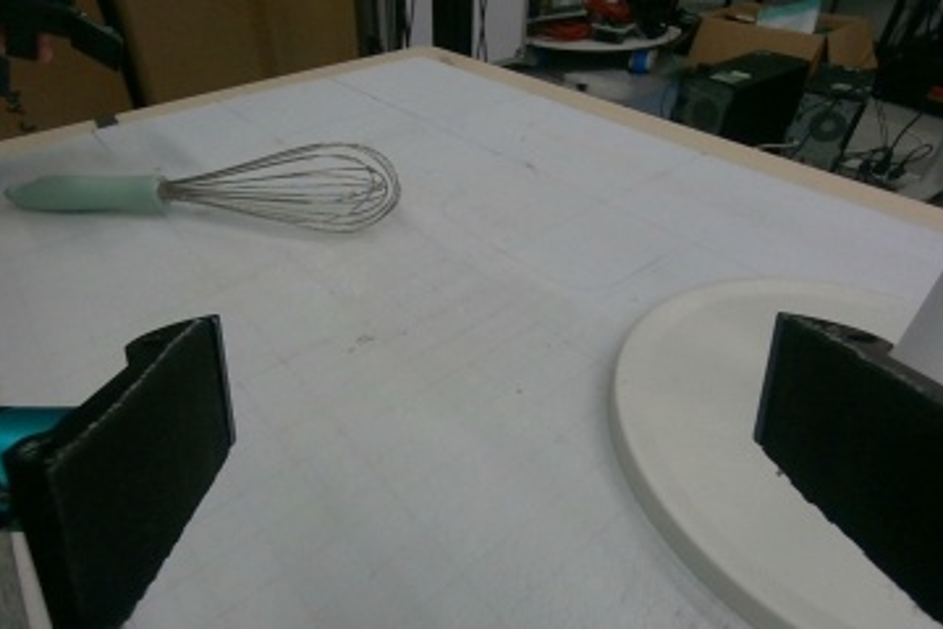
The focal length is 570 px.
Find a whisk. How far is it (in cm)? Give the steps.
Location: (284, 184)
Endpoints: (9, 187), (399, 187)
Span in pixels = 399 − 9 = 390 px
True span ≈ 28.1 cm
Distance = focal length × true span / span in pixels = 570 × 28.1 / 390 = 41.1 cm
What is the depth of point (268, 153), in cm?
48.0
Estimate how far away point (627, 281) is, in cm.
32.5
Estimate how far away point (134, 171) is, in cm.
45.8
